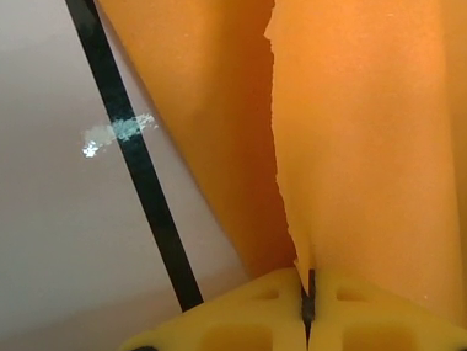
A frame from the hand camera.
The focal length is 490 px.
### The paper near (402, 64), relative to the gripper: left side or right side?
right

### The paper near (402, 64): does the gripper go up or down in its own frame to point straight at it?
up

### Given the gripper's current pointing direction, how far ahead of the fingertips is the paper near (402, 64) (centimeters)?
~3.1 centimeters

